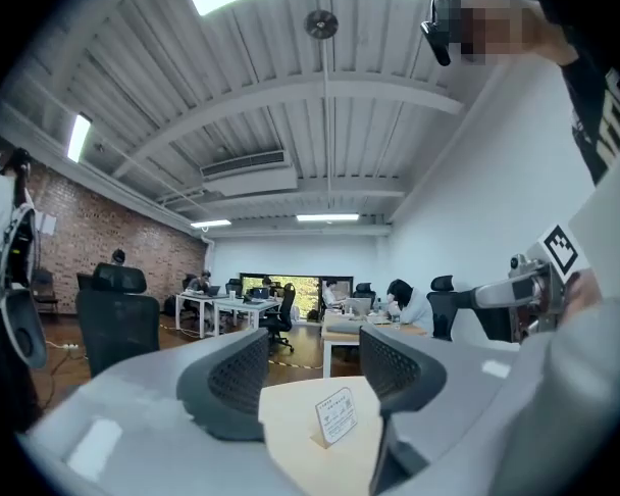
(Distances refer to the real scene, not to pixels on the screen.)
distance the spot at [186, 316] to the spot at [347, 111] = 192 in
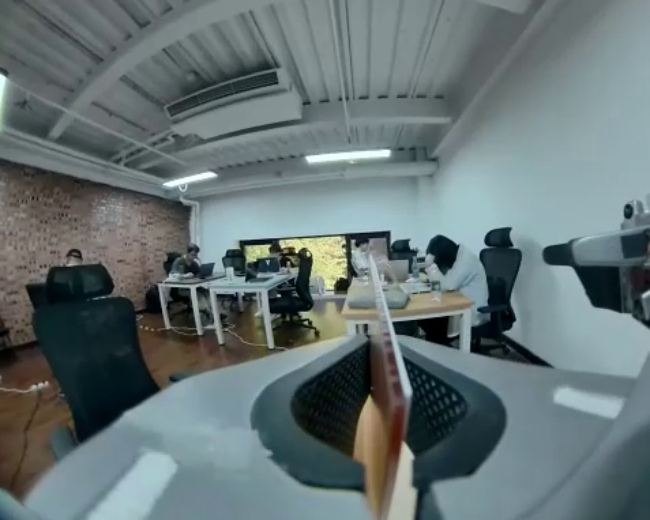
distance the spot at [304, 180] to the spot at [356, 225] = 53 in
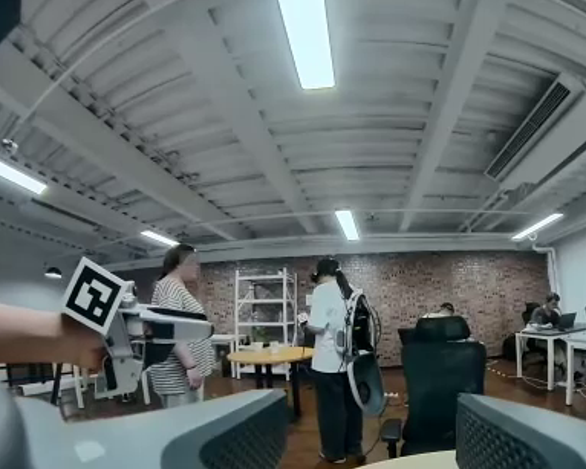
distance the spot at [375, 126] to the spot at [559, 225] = 144 in
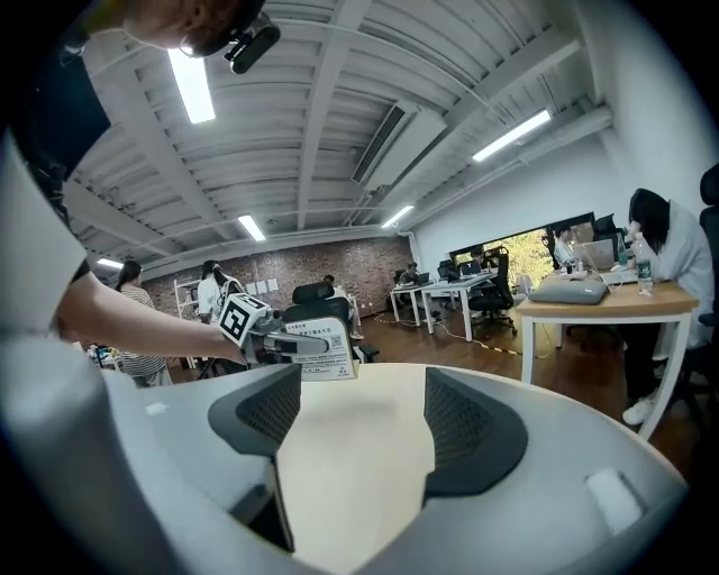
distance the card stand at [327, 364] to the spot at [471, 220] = 170 in
